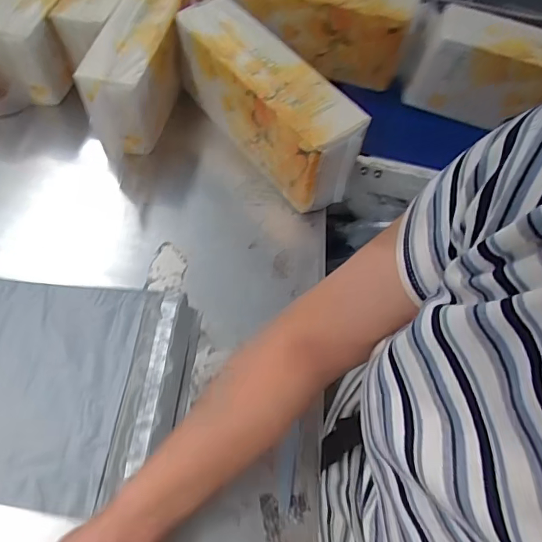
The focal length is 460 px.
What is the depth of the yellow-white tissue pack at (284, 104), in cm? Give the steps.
Edges: (178, 13), (345, 191)
Physical span ≈ 34.2 cm
Span in pixels = √((345 - 178)² + (191 - 13)²) = 244 px
Depth = focal length · physical span / span in pixels = 460 · 34.2 / 244 = 64.5 cm
